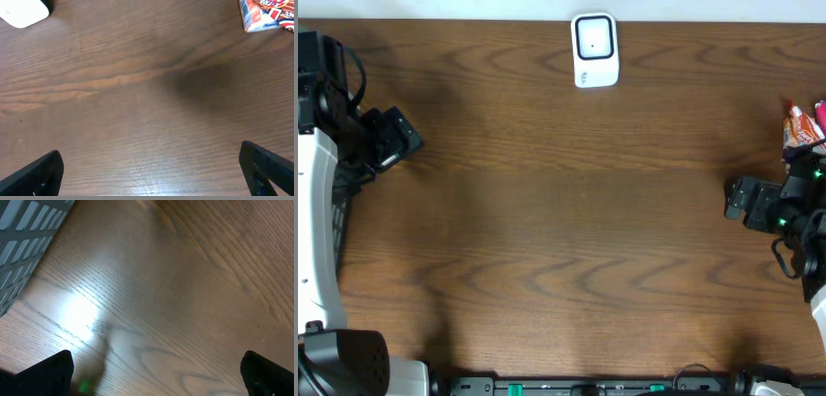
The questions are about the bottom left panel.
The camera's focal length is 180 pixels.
Camera frame question: should the TCP go up or down to point at the grey slatted bin at 13,237? Answer in a sentence.
From the wrist cam's viewpoint, getting the tool on the grey slatted bin at 13,237 means going up.
How far into the scene is the grey slatted bin at 13,237, counting from the camera? Answer in a sentence.
The camera's distance to the grey slatted bin at 13,237 comes out to 15.3 cm.
Before grasping the grey slatted bin at 13,237, does the gripper need to go left?
yes
